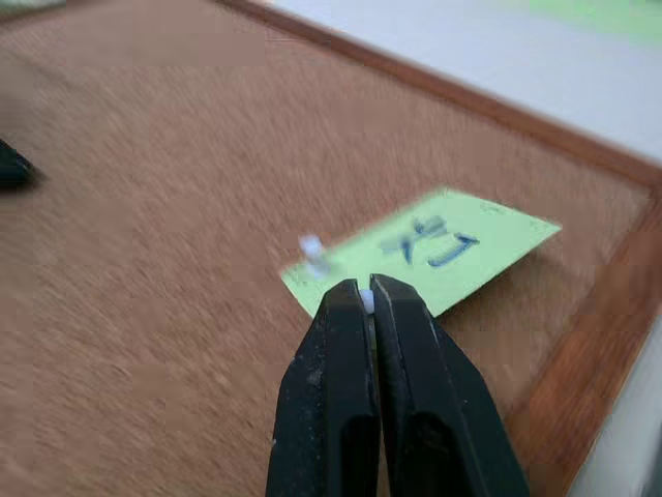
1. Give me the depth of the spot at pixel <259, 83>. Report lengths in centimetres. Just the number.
21.3
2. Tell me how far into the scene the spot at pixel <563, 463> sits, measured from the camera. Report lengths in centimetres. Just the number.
9.5
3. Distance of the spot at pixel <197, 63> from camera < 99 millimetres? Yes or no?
no
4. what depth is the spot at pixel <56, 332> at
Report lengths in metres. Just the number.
0.121
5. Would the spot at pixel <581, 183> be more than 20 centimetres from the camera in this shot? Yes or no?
no
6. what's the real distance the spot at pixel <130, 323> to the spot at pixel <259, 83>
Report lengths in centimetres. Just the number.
14.3
